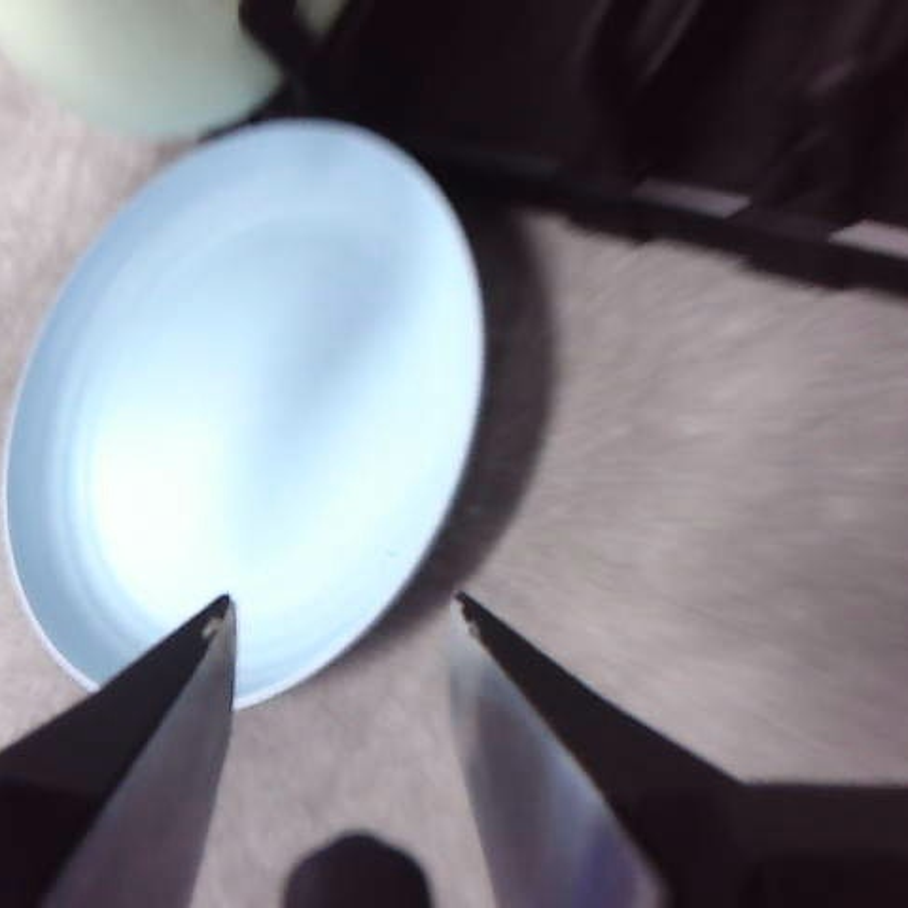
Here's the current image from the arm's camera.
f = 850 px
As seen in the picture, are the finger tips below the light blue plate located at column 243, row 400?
Yes.

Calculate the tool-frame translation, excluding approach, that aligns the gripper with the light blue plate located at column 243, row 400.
In the gripper's frame, pointing the fingers straight at the light blue plate located at column 243, row 400 calls for a shift of 0.036 m left and 0.021 m down.

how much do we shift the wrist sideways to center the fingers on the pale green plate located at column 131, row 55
0.061 m left.

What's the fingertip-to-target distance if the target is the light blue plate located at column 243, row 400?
Around 0.182 m to the light blue plate located at column 243, row 400.

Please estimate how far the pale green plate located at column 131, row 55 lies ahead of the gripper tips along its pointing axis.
Close to 0.158 m.

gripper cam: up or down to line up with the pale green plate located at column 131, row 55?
In the picture, up.

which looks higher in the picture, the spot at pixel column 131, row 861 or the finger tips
The finger tips are higher in the picture.

